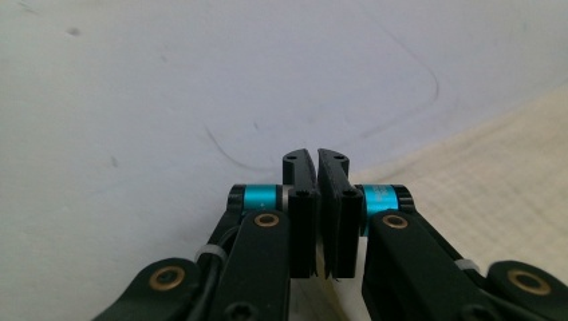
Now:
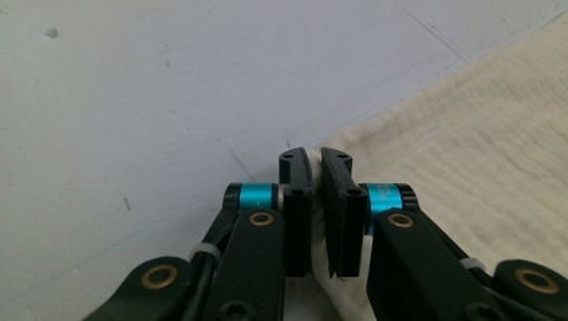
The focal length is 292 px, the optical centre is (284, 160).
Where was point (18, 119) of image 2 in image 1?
[36, 94]
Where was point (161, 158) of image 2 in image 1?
[147, 130]
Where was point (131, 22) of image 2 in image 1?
[140, 26]
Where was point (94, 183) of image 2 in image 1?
[89, 145]
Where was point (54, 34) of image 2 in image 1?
[75, 32]
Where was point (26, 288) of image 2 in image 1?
[23, 217]
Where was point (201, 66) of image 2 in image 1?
[192, 62]
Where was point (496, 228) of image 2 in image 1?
[436, 206]
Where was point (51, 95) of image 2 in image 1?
[65, 77]
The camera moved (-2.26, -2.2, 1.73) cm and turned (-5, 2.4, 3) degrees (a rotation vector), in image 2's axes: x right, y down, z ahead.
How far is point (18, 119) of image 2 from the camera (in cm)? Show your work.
Same point in image 1: (36, 94)
Lens distortion: small
Corrected for the turn = (36, 94) rotated by (5, -2.4, -3) degrees = (4, 78)
Parallax in y = 78 - 119 = -41 px
Pixels from centre = 78 - 160 = -82 px
Depth = (focal length × move down - pixels from centre × move ahead) / parallax = (292 × (-2.2) - (-82) × 1.73) / (-41) = (-642.4 - (-141.86)) / (-41) = -500.54 / (-41) = 12.2 cm
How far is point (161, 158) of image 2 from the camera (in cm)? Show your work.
Same point in image 1: (147, 130)
Lens distortion: small
Corrected for the turn = (147, 130) rotated by (5, -2.4, -3) degrees = (128, 111)
Parallax in y = 111 - 158 = -47 px
Pixels from centre = 111 - 160 = -49 px
Depth = (focal length × move down - pixels from centre × move ahead) / parallax = (292 × (-2.2) - (-49) × 1.73) / (-47) = (-642.4 - (-84.77)) / (-47) = -557.63 / (-47) = 11.9 cm
